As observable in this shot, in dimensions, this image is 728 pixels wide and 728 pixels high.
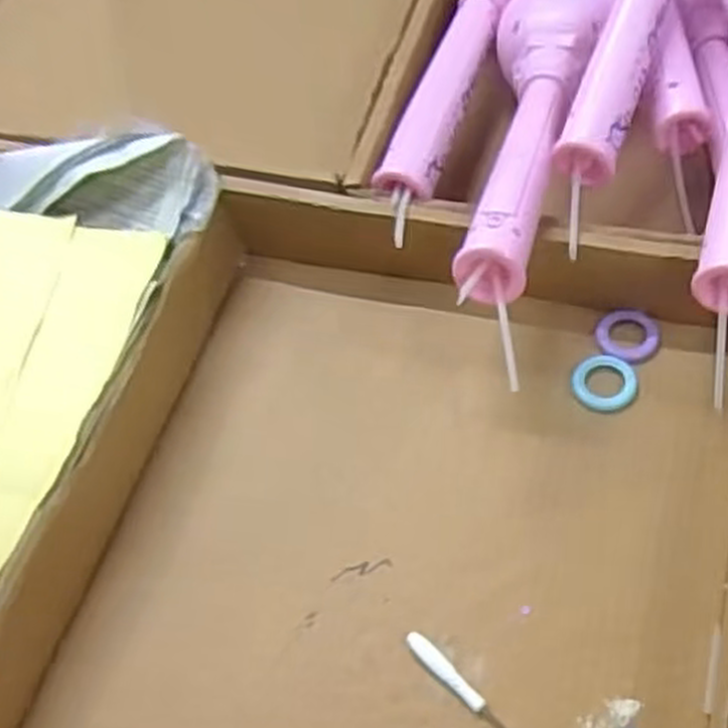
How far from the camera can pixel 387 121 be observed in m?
0.558

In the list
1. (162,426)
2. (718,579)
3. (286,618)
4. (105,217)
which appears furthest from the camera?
(105,217)

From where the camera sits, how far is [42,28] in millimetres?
748

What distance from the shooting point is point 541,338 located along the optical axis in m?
0.494

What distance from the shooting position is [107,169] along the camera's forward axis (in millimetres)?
552

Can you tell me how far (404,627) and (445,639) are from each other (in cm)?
2.3

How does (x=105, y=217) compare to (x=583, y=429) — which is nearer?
(x=583, y=429)

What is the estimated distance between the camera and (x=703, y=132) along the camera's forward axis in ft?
1.629

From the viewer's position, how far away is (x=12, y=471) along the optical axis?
0.483 m

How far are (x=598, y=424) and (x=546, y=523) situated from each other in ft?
0.228

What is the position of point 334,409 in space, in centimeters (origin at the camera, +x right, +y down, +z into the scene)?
(-1.4, 3.0, 49.5)

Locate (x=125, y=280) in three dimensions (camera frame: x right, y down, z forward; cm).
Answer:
(-14.3, -4.5, 57.1)

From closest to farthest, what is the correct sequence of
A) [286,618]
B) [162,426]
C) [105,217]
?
[286,618] → [162,426] → [105,217]

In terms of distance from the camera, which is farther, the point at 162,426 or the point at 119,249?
the point at 119,249

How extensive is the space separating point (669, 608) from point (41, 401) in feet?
1.213

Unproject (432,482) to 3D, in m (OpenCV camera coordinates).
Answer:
(0.040, 0.068, 0.453)

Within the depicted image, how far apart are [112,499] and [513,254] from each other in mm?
251

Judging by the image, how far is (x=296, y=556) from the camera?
44.2 cm

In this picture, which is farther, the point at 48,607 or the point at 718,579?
the point at 48,607

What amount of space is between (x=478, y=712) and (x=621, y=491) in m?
0.145

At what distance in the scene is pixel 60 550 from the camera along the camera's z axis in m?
0.439

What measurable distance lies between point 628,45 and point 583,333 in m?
0.165

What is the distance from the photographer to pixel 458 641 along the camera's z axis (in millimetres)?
394
